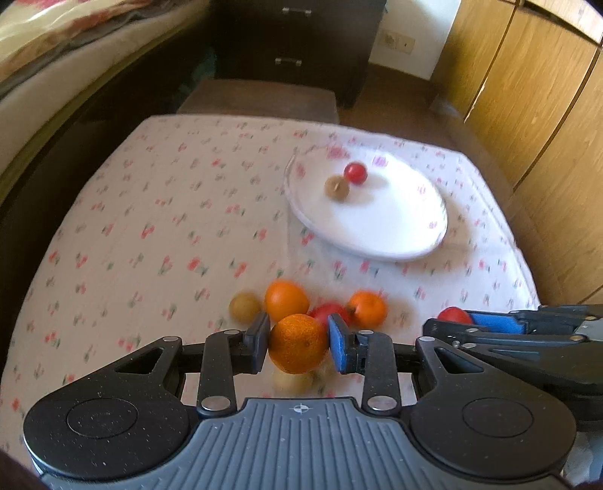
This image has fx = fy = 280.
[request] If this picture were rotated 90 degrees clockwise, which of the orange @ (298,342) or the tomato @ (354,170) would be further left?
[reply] the orange
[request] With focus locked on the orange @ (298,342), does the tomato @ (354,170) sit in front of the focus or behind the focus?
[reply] behind the focus
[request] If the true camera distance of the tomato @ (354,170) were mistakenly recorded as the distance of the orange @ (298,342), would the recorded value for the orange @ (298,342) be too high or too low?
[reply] too high
